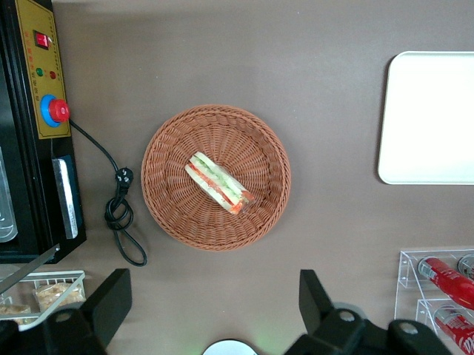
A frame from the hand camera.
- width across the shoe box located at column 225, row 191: Shoe box not found.
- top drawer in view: No.
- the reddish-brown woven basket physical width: 29.1 cm.
